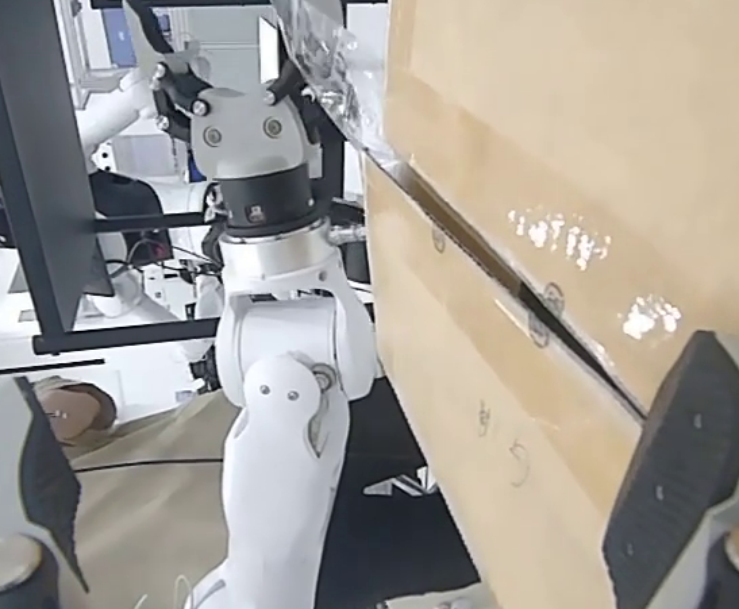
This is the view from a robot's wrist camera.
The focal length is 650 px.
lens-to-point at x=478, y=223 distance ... 20.6 centimetres
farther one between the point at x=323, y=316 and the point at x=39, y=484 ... The point at x=323, y=316
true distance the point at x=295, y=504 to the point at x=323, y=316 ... 12.3 centimetres
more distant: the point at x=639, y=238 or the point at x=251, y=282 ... The point at x=251, y=282
